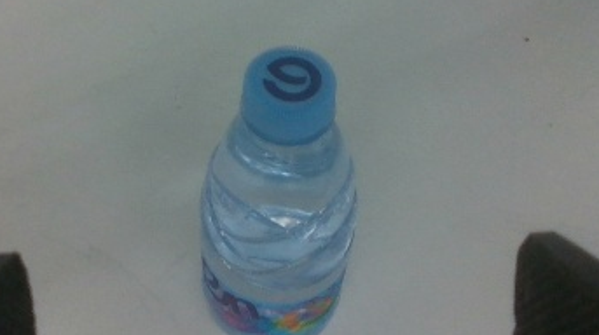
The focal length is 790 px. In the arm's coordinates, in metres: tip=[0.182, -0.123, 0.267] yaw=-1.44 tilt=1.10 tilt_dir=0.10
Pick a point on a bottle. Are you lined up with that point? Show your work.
Bottle: at (283, 211)
Where the gripper would land if lowered vertically: below the picture
Gap right in the picture ≈ 0.012 m
Gap up in the picture ≈ 0.111 m
Picture right, in the arm's axes = (cos(yaw), sin(yaw)) = (cos(-1.44), sin(-1.44)) = (0.130, -0.991)
Picture up, in the arm's axes = (-sin(yaw), cos(yaw)) = (0.991, 0.130)
Move = gap right * picture right + gap up * picture up = 0.012 * (0.130, -0.991) + 0.111 * (0.991, 0.130) = (0.112, 0.003) m
Goal = tip + move = (0.182, -0.123) + (0.112, 0.003) = (0.294, -0.120) m
Distance to move = sqrt(0.112^2 + 0.003^2) = 0.112 m
Lined up (within 0.02 m)? 0.112 >= 0.02, so no
